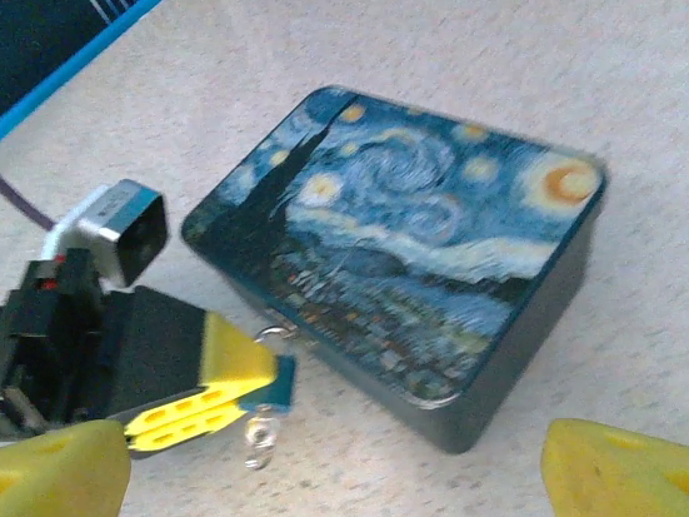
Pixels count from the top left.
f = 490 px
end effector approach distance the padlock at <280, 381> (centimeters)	11.0
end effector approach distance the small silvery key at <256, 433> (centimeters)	12.5
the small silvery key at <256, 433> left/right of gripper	left
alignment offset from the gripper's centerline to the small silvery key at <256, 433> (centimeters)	left by 3.9 and down by 12.5
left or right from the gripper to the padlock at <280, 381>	left
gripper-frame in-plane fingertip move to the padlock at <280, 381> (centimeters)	left by 2.3 and down by 7.6
